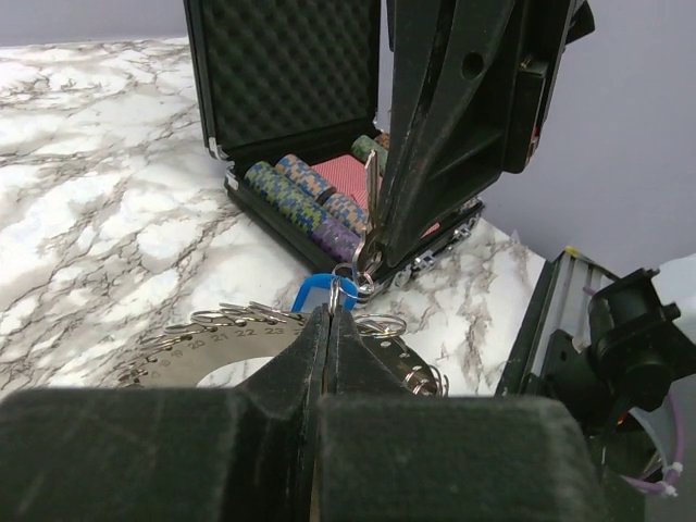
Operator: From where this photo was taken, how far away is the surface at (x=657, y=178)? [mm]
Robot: It's roughly 557 mm from the lens.
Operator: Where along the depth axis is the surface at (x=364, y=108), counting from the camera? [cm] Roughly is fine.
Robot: 64 cm or so.
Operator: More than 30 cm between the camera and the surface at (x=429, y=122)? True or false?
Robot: False.
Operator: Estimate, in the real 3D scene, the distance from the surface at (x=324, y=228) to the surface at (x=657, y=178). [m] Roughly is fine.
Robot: It comes to 0.46 m.
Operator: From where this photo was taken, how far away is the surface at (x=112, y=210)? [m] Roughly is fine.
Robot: Looks like 0.40 m.
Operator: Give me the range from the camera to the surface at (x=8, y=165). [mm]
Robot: 396 mm or so.
